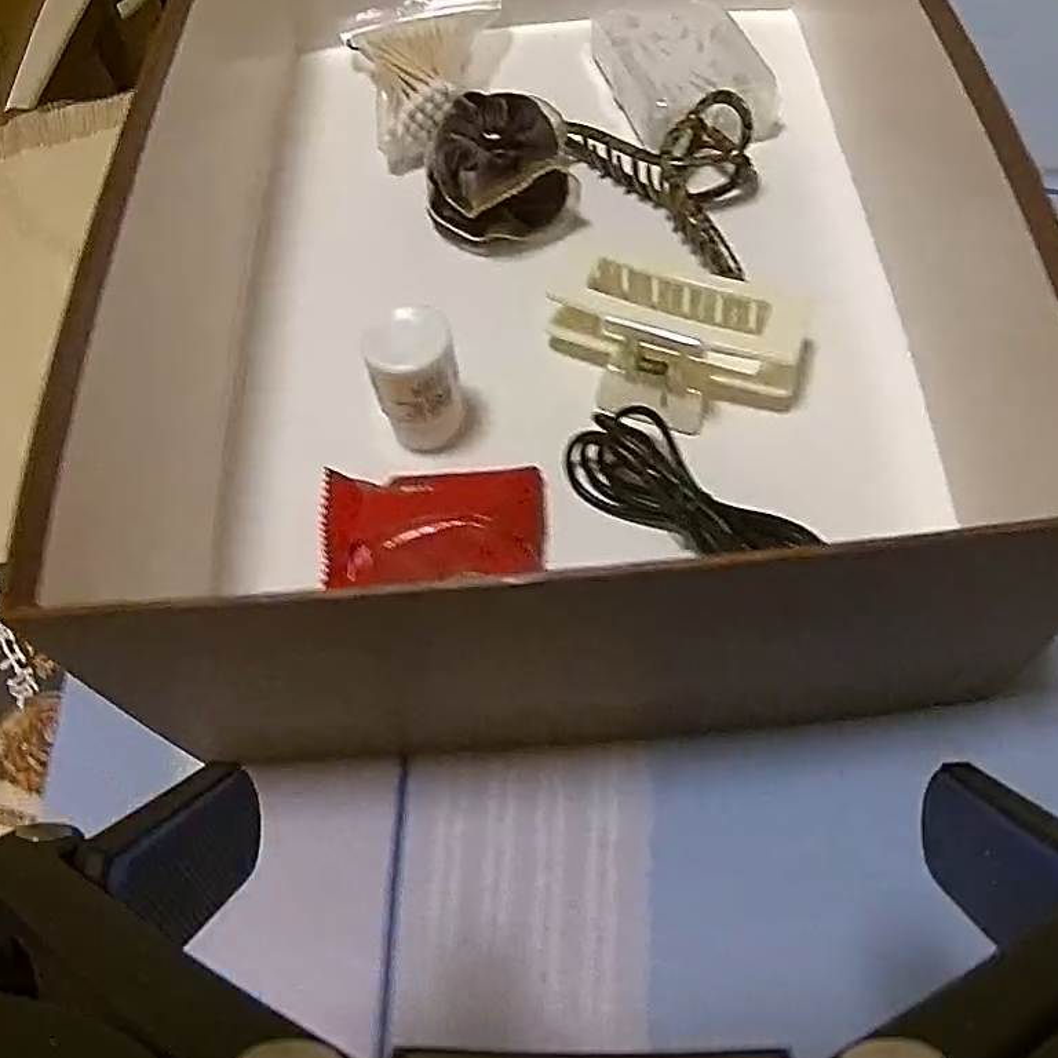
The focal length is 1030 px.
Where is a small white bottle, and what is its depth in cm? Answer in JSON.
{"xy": [412, 374], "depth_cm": 29.9}
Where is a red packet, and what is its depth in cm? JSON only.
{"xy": [434, 526], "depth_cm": 30.0}
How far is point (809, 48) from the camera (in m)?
0.42
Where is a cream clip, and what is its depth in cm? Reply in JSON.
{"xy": [681, 331], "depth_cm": 32.6}
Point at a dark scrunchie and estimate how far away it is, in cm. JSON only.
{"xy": [492, 164], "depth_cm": 34.8}
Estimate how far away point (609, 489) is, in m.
0.32
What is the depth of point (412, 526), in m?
0.30
